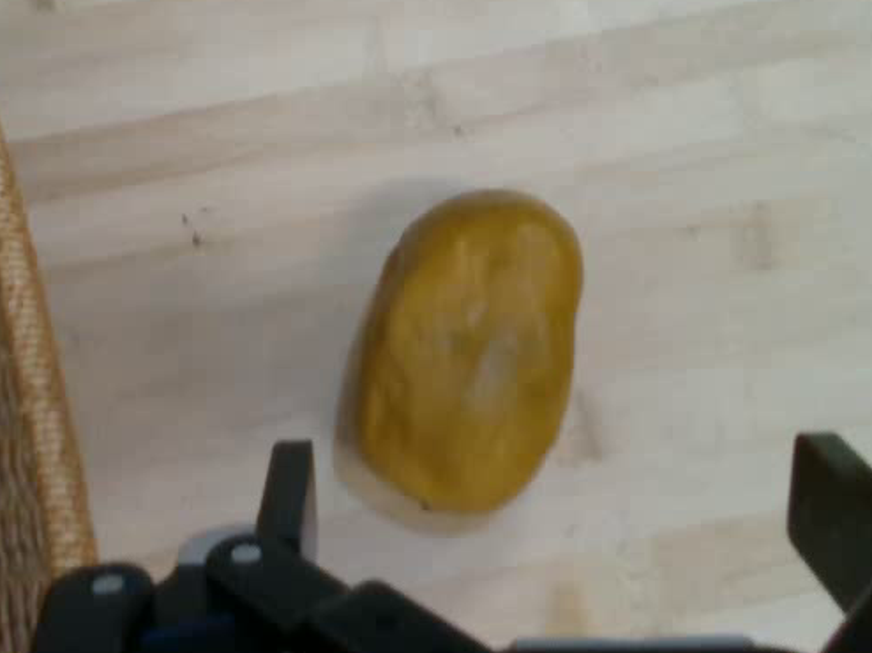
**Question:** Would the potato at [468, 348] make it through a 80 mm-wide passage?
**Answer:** Yes.

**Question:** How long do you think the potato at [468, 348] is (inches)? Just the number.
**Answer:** 3.6

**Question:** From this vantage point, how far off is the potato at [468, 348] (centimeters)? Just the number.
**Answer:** 28.5

